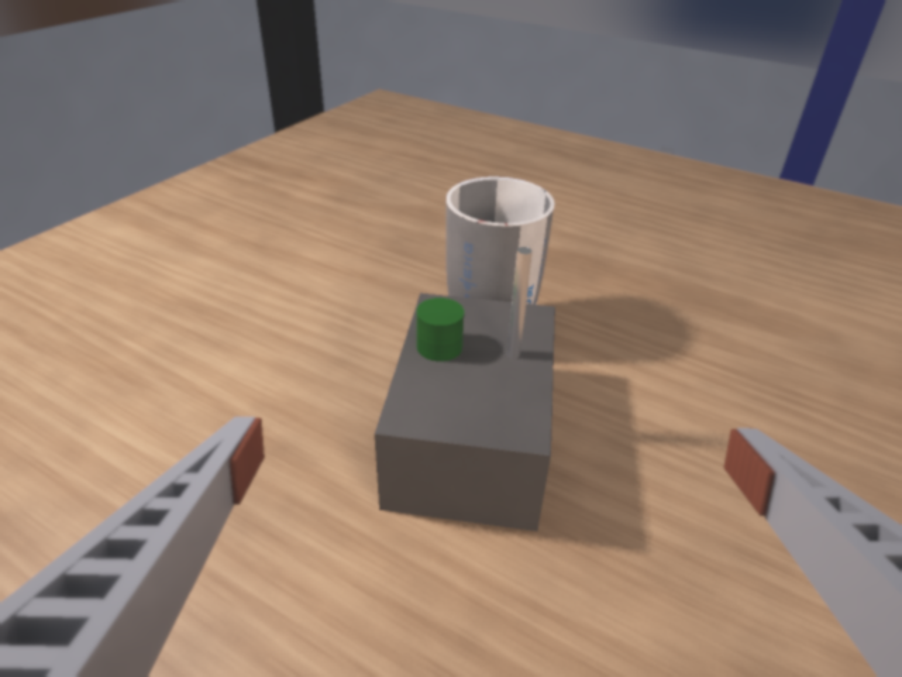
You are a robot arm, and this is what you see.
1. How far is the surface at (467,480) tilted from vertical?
around 0 deg
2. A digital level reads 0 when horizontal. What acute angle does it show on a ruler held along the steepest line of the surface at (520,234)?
around 90 deg
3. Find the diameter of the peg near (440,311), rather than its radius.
around 2.3 cm
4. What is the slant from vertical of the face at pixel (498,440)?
around 89 deg
